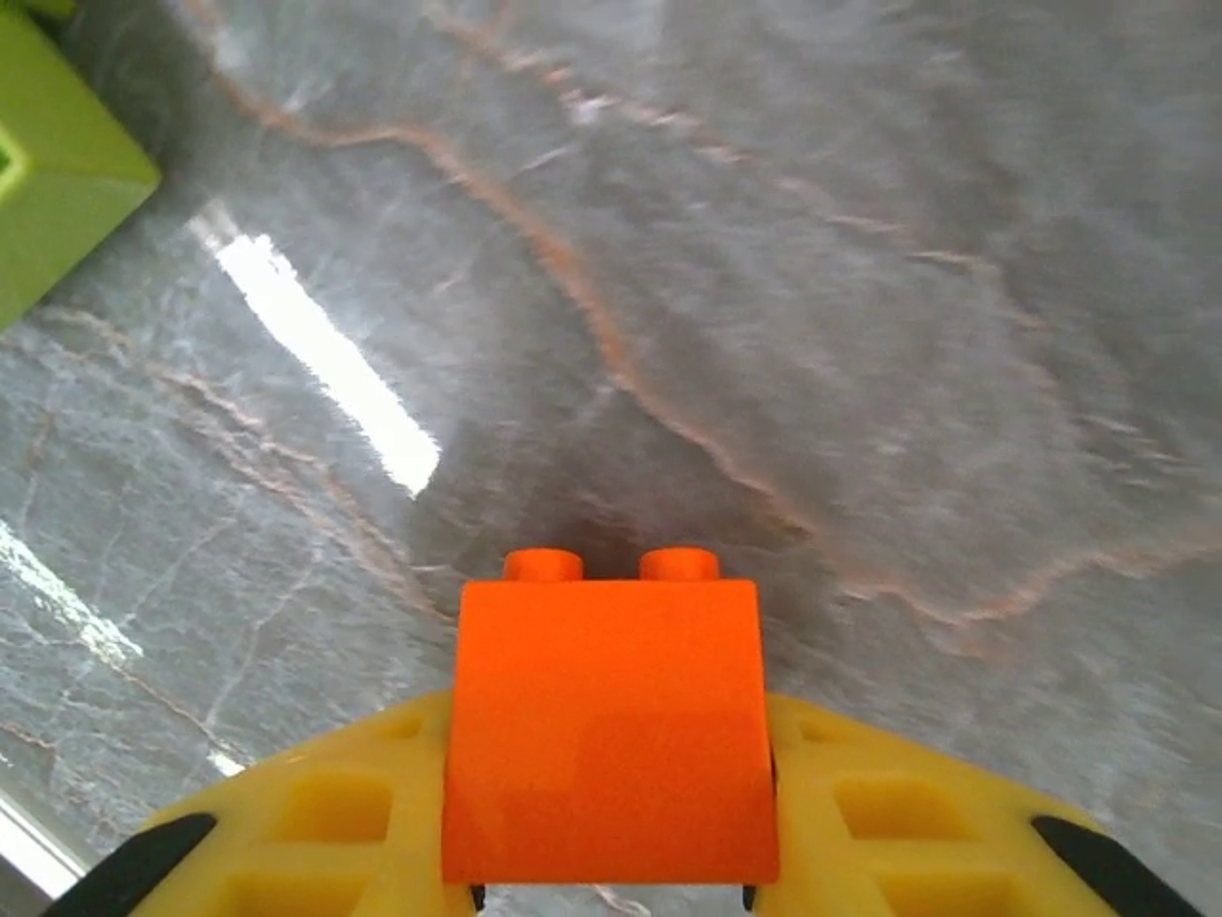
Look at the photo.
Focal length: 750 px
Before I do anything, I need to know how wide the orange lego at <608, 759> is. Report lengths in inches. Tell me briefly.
Somewhere near 1.2 inches.
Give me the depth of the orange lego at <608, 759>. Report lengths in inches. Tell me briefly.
2.8 inches, roughly.
